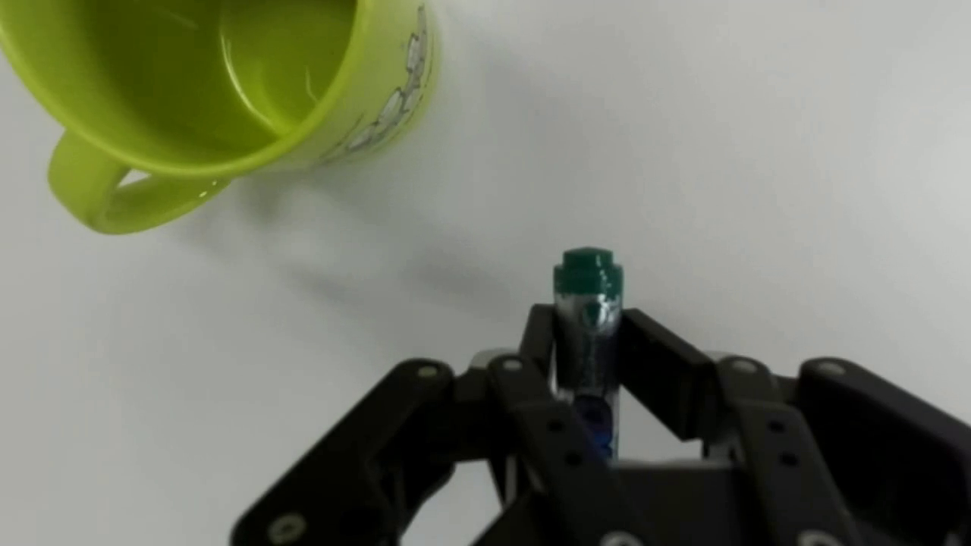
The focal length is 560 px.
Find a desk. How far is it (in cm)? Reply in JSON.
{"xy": [758, 166], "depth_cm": 21.1}
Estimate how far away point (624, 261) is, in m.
0.222
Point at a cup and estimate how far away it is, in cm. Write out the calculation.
Location: (220, 105)
Endpoints: (52, 117), (422, 117)
Size in pixels = 422 − 52 = 370 px
Physical size ≈ 11.7 cm
Depth = focal length × physical size / size in pixels = 560 × 11.7 / 370 = 17.7 cm
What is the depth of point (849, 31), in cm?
19.9
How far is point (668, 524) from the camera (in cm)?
8.3
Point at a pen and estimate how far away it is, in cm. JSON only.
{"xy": [589, 349], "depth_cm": 15.5}
